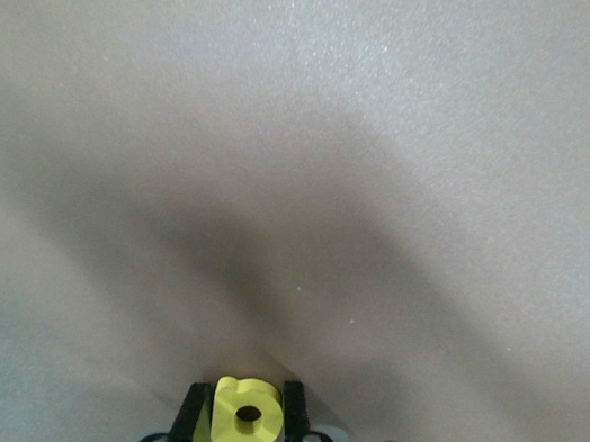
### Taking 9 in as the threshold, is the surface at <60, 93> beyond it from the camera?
No

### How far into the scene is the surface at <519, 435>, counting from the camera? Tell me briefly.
Close to 6 in.

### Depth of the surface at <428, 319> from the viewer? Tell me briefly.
It's roughly 6 in from the lens.

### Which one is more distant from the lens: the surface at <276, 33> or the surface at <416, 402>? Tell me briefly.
The surface at <416, 402> is further away.

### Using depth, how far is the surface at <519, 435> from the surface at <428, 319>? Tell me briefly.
It's about 2 in.

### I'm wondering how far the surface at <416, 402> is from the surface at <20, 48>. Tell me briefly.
Looks like 7 in.

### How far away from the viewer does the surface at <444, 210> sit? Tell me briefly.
Depth: 5 in.

